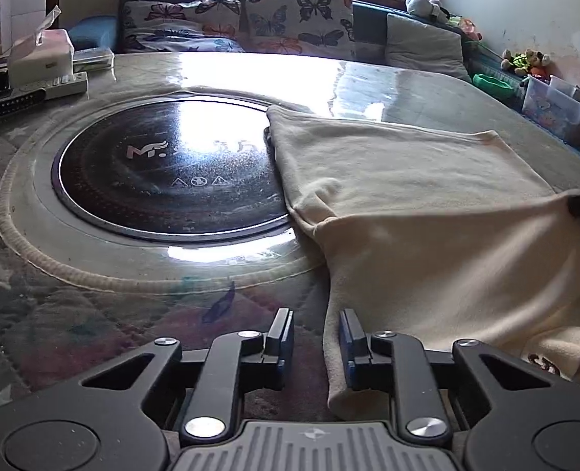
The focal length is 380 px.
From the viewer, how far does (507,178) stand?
0.344 meters

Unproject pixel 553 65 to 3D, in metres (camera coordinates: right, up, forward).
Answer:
(1.676, 1.099, 1.835)

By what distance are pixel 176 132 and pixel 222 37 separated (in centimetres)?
168.3

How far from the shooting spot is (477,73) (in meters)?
2.226

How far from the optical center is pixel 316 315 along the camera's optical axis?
188 mm

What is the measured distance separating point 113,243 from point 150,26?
1784 millimetres

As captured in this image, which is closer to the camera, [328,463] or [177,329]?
[328,463]

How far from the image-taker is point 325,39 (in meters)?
1.891

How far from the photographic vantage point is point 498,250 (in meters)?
0.203

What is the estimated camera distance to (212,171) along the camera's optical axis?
286 mm

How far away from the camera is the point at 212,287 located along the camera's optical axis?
19.5cm

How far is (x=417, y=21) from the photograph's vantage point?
80.52 inches

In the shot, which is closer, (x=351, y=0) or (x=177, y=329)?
(x=177, y=329)

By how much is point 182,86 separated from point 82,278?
314 millimetres

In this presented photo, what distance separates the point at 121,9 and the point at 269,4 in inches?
30.65

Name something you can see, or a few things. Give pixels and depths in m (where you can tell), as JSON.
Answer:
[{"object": "cooktop", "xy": [171, 169], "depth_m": 0.282}, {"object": "sofa", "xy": [370, 27], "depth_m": 2.047}, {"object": "cloth", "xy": [426, 215]}, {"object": "glossy table", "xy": [262, 70], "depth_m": 0.516}]

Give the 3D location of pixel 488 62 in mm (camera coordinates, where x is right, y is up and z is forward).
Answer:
(1355, 1199, 2170)

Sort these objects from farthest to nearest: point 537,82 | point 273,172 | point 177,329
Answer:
point 537,82 → point 273,172 → point 177,329
